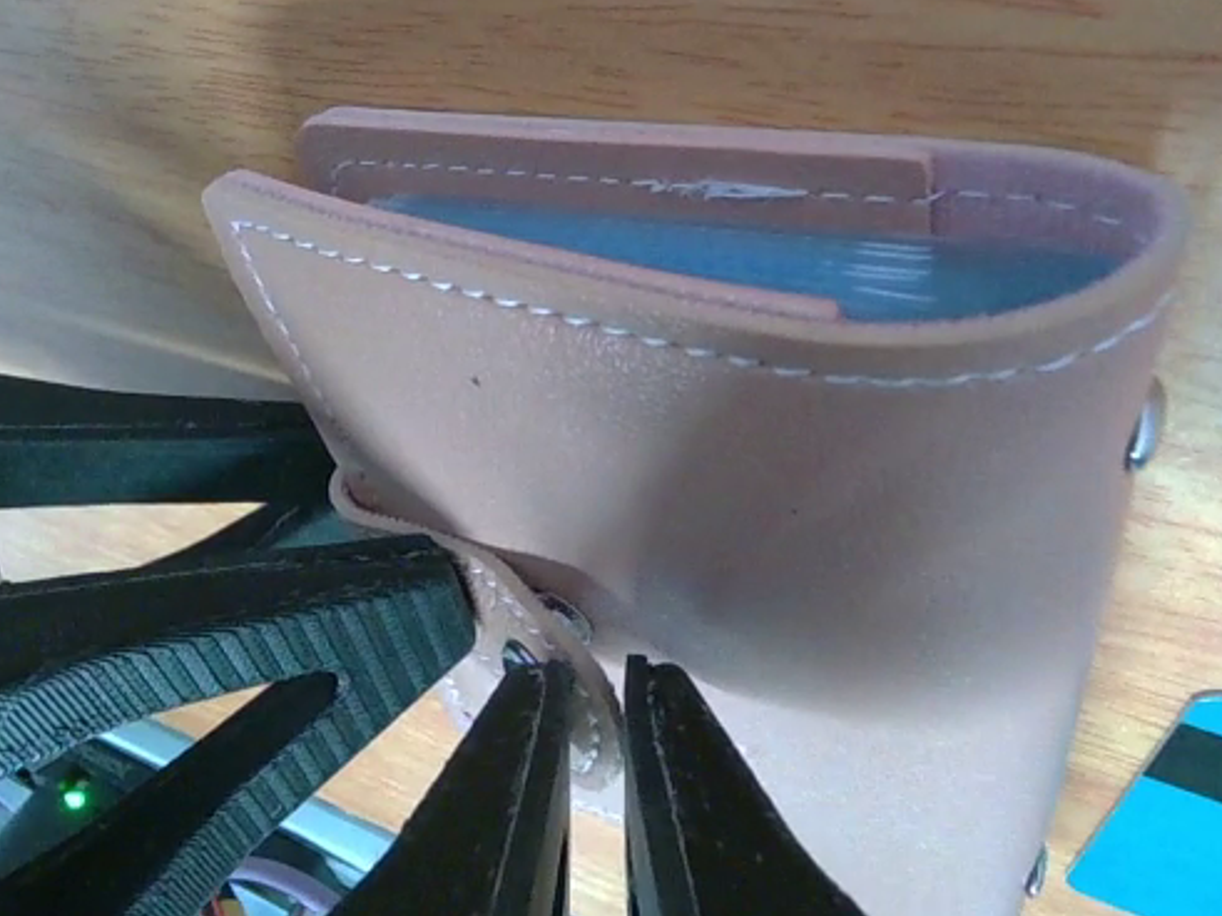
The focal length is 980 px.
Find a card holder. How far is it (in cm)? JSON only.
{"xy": [747, 499], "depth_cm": 7.2}
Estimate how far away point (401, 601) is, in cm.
9.7
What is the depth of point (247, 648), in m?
0.090
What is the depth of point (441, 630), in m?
0.102
